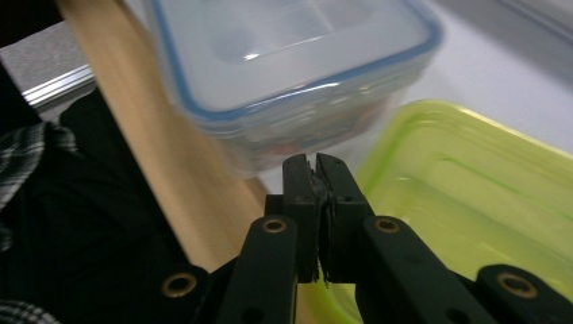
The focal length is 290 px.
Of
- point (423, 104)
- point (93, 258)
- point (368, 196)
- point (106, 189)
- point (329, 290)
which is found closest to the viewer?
point (329, 290)

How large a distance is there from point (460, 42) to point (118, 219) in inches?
12.56

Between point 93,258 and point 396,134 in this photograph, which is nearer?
point 396,134

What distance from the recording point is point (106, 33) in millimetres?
261

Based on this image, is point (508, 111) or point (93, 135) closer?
point (508, 111)

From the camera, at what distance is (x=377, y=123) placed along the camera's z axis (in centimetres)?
19.1

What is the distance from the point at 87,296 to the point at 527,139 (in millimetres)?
329

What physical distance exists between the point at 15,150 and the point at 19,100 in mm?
132

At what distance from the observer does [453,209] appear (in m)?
0.16

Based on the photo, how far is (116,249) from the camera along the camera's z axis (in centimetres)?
24.7

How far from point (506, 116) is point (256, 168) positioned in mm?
165

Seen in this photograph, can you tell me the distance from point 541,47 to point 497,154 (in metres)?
0.11

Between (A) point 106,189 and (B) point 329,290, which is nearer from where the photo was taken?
(B) point 329,290

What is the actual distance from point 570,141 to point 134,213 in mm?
329

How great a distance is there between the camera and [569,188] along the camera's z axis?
16.6 centimetres

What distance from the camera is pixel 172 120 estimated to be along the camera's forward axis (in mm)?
216

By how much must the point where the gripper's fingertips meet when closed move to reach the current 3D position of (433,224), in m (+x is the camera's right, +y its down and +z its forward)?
(0.072, 0.028, 0.047)

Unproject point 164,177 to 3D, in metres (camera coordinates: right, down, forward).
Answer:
(-0.082, 0.011, 0.198)

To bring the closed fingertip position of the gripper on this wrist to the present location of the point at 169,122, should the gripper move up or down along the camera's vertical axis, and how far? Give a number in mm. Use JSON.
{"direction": "up", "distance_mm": 36}

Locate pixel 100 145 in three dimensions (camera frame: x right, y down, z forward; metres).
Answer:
(-0.189, -0.017, 0.297)

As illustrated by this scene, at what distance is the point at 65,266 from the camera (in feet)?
0.76

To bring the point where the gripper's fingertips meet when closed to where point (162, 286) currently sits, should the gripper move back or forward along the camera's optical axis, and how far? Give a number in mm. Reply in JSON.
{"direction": "back", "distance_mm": 61}

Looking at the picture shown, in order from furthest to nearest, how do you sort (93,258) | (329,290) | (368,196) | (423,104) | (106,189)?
(106,189) > (93,258) > (423,104) > (368,196) > (329,290)

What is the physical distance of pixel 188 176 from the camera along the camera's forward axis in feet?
0.65

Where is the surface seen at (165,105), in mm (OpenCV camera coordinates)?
(-91, -42, 223)

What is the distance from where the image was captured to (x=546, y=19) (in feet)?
0.72

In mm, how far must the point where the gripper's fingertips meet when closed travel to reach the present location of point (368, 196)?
69
